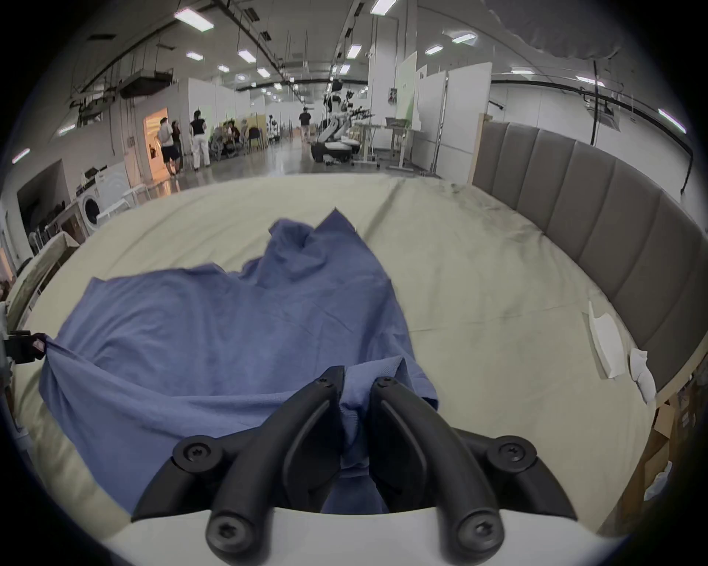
Operator: Estimate, in the real 3D scene, the distance from the surface at (387, 211) to the surface at (386, 284). Tell me briefly.
Robot: That's roughly 27.4cm.
Operator: Need depth of the shirt located at (229, 326) from the camera. Tell me briefly.
Robot: Depth: 19.7cm.
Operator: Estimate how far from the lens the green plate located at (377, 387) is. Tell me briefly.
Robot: I don't see a green plate.
